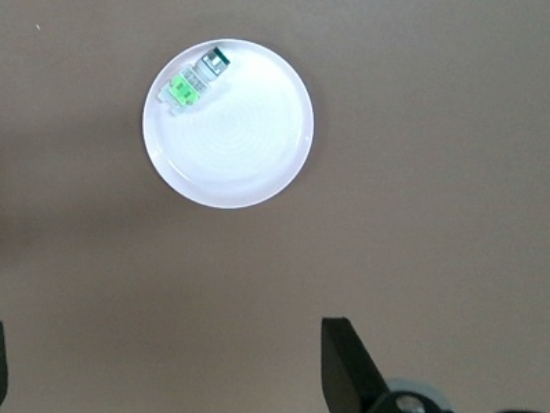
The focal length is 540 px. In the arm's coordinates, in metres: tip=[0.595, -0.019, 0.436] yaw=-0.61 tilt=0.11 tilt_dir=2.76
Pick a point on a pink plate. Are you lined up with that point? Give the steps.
Pink plate: at (236, 141)
Spot straight below the gripper: (229, 132)
Gap right in the picture: about 0.008 m
Gap up in the picture: about -0.009 m
Picture right, in the arm's axes = (cos(yaw), sin(yaw)) = (cos(-0.61), sin(-0.61)) = (0.820, -0.573)
Picture up, in the arm's axes = (-sin(yaw), cos(yaw)) = (0.573, 0.820)
Move = gap right * picture right + gap up * picture up = 0.008 * (0.820, -0.573) + (-0.009) * (0.573, 0.820) = (0.001, -0.012) m
New position = tip + move = (0.595, -0.019) + (0.001, -0.012) = (0.596, -0.031) m
Distance to move = sqrt(0.001^2 + (-0.012)^2) = 0.012 m
Lined up (within 0.02 m)? 0.012 < 0.02, so yes
